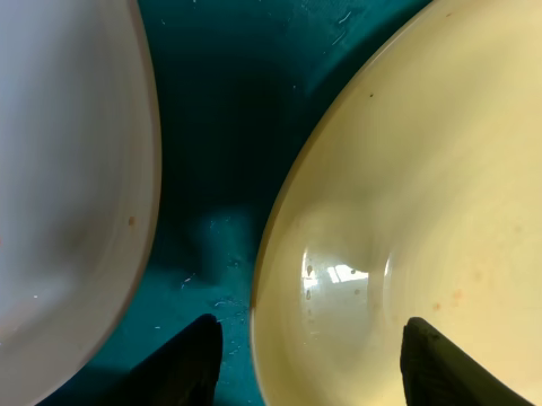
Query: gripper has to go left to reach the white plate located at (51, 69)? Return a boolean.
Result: True
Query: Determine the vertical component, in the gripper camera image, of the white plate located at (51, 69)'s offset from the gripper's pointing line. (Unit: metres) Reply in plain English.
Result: You need 0.064 m up.
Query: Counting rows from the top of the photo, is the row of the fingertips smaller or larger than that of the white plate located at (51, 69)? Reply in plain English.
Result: The row number is larger for the fingertips.
